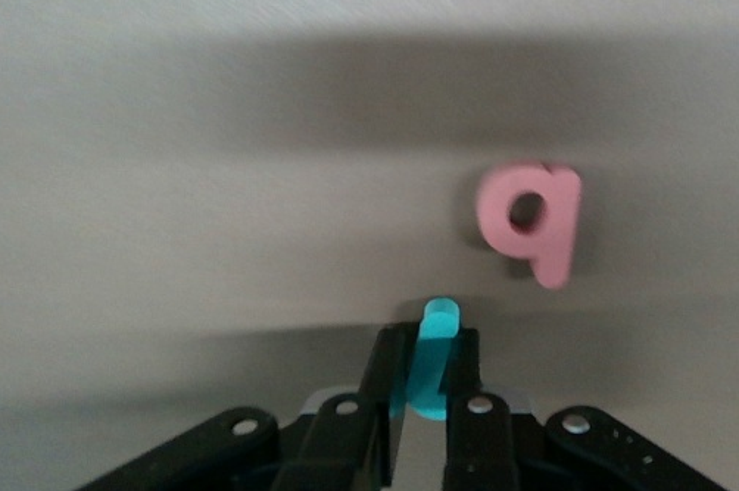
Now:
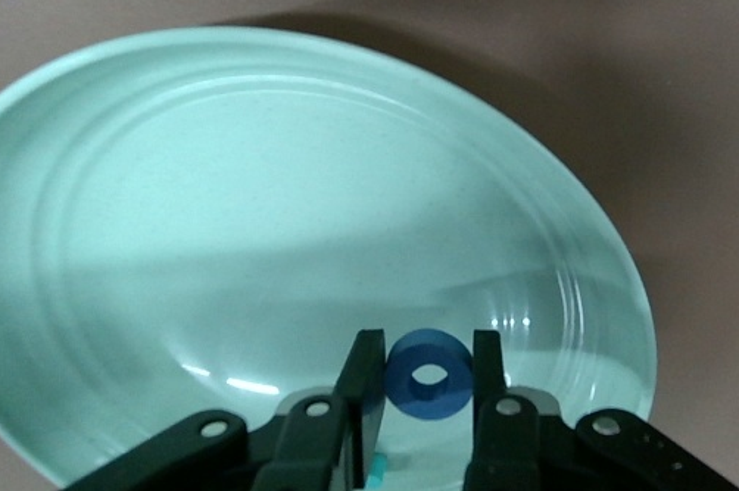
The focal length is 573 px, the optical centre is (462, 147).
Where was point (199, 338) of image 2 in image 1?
out of view
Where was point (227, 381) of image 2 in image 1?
out of view
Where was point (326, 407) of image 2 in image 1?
on the gripper
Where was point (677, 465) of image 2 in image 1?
on the gripper
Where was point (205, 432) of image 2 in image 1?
on the gripper
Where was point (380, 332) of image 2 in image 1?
on the gripper
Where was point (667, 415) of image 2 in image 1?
out of view
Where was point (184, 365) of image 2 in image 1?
out of view
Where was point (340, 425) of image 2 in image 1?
on the gripper
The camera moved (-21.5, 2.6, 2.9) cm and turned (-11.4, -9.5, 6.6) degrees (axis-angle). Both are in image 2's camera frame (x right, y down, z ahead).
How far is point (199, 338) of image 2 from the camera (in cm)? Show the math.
In image 1: out of view, so can't triangulate
Depth ≈ 17.6 cm
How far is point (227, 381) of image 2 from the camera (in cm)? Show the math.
In image 1: out of view, so can't triangulate
Depth ≈ 18.2 cm
